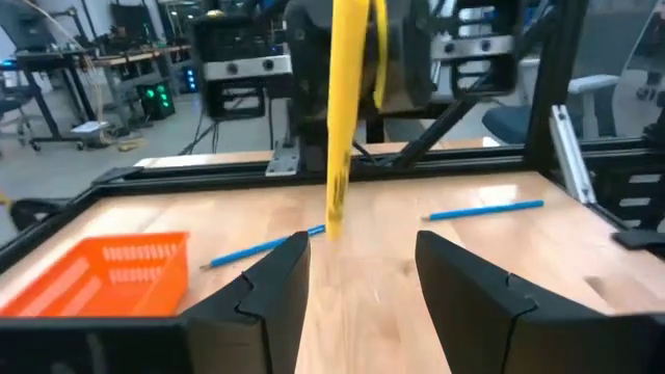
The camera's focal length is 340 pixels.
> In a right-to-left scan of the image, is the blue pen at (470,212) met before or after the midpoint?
Before.
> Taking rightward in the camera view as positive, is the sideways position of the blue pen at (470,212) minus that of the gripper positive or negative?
Positive.
